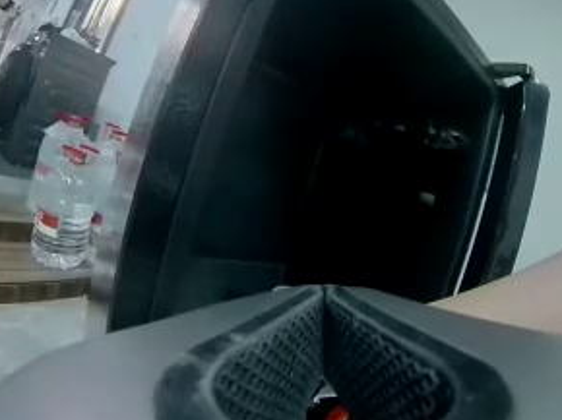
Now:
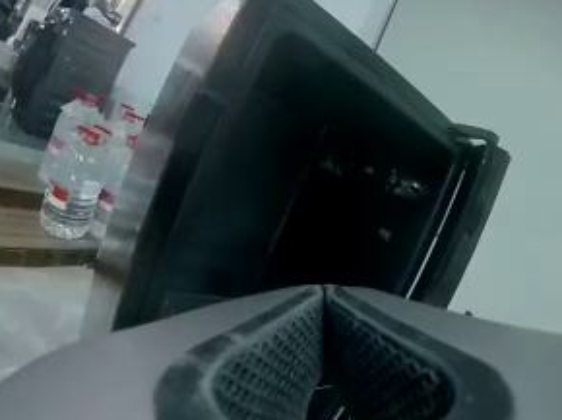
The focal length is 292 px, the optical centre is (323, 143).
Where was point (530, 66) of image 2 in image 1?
[521, 37]
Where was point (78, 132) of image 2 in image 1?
[64, 153]
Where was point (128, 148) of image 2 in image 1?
[118, 164]
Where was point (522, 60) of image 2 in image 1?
[512, 32]
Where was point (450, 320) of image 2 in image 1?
on the gripper
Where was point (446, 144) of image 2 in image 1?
[486, 82]
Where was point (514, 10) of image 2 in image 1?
out of view
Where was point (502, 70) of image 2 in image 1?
[494, 44]
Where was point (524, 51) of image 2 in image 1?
[513, 23]
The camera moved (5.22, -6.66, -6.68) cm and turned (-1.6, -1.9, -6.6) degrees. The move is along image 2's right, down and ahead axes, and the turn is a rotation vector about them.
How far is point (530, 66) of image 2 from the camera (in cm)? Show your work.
In image 1: (521, 37)
Lens distortion: too large to triangulate
Depth: about 136.1 cm
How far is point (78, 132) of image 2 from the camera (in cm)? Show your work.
In image 1: (64, 153)
Lens distortion: too large to triangulate
Depth: about 117.8 cm
